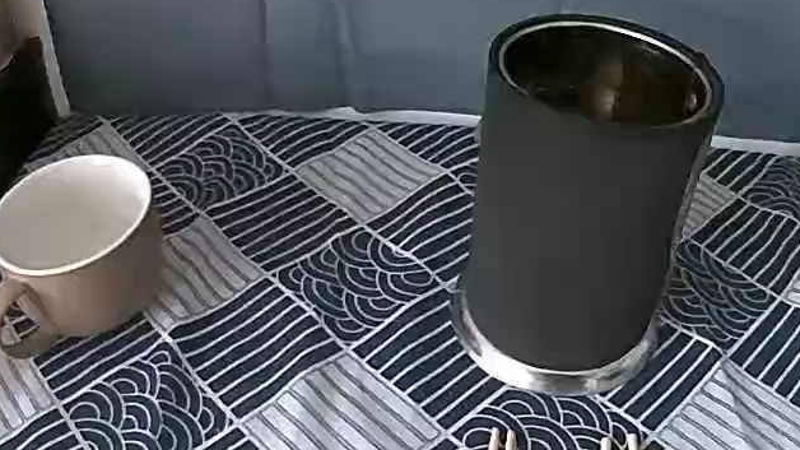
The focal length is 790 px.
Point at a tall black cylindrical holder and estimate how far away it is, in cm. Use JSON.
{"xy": [586, 176], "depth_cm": 32.7}
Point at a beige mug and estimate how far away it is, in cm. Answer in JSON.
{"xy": [105, 263], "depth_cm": 36.8}
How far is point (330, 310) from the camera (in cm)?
44.4
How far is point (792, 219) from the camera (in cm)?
53.7
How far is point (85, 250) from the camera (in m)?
0.414
